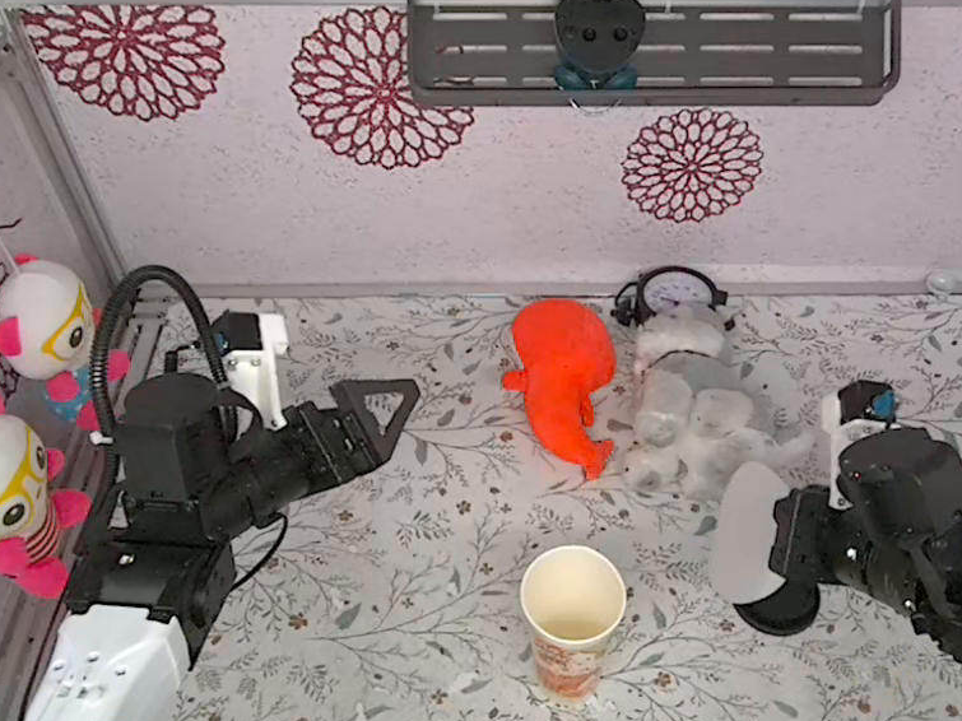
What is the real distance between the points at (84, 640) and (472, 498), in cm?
54.7
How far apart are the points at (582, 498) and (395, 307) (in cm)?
37.6
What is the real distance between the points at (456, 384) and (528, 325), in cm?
11.6
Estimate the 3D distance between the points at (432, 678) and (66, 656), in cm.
44.9
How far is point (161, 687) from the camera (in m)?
0.53
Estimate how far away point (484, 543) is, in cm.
100.6
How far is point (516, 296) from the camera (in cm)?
124.2
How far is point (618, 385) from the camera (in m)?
1.14
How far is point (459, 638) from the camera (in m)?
0.94
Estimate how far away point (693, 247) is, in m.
1.24
